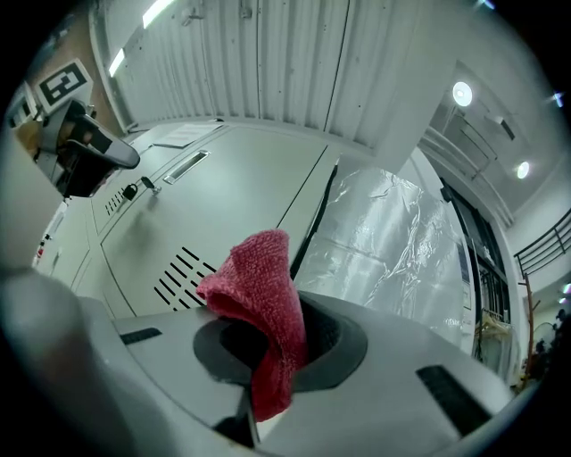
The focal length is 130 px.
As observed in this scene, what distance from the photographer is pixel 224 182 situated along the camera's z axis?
19.0 centimetres

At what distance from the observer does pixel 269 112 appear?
1.16 m

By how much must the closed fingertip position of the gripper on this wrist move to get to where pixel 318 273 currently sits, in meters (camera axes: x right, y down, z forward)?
(0.058, 0.018, 0.089)

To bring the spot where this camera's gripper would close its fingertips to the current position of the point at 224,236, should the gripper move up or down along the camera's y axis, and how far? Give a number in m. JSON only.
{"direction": "up", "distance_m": 0.043}

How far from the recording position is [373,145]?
38.64 inches

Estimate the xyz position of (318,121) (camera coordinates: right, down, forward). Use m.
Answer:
(0.308, -0.984, 1.059)

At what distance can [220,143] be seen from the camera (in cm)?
26.2

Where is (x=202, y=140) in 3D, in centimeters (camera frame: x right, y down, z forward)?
(-20.6, -21.7, 27.4)

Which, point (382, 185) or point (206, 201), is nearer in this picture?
point (206, 201)

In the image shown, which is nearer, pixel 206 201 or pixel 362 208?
pixel 206 201

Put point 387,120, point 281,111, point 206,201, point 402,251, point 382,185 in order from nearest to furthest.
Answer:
1. point 206,201
2. point 402,251
3. point 382,185
4. point 387,120
5. point 281,111

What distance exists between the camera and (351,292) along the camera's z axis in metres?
0.18

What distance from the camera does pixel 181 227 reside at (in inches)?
5.72

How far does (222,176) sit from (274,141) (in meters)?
0.15

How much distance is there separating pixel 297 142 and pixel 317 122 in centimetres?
116.1

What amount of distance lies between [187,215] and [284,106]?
1472 millimetres

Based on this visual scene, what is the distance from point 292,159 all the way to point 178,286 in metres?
0.25

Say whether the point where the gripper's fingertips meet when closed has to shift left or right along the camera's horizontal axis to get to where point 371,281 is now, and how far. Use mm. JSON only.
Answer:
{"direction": "right", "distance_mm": 146}

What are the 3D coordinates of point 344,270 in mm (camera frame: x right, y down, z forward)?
(94, 70, 198)

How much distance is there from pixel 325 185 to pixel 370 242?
5.43 inches

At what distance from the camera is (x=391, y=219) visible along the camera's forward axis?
25.7cm

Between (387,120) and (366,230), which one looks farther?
(387,120)

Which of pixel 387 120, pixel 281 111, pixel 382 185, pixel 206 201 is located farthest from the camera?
pixel 281 111

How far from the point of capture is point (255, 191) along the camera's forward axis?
0.18m

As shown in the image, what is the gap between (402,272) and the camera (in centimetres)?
19.3

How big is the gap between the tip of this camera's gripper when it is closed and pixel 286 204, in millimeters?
104

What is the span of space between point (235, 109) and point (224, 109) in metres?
0.20
